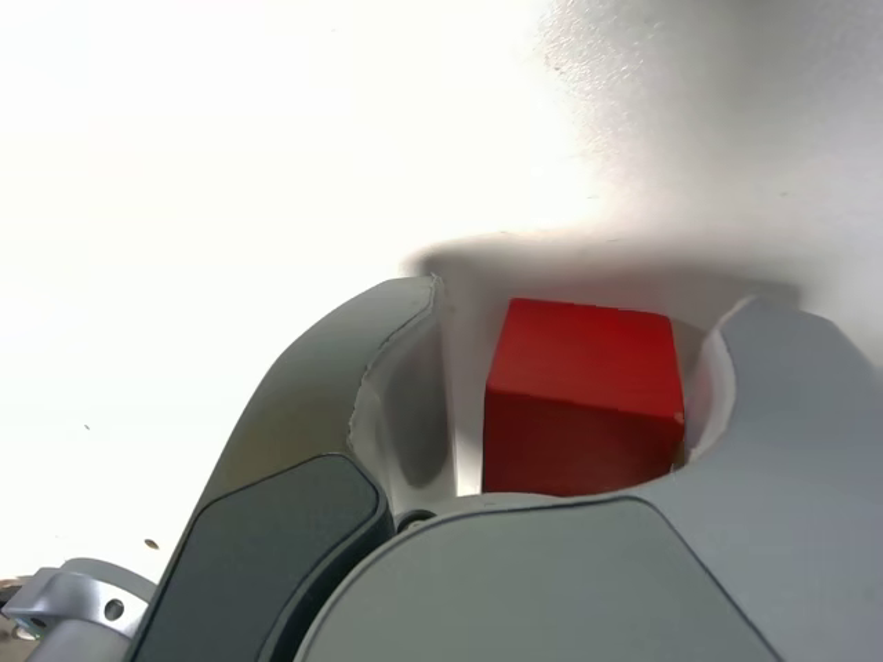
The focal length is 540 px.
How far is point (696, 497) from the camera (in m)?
0.061
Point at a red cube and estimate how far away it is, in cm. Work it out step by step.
Pixel: (584, 400)
Endpoints: (486, 394), (682, 405)
Apparent size = √((682 − 486)² + (405 − 394)²) = 196 px
Actual size ≈ 3.9 cm
Distance = focal length × actual size / apparent size = 540 × 3.9 / 196 = 10.7 cm
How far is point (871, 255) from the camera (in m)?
0.115
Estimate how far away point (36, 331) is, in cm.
21.1
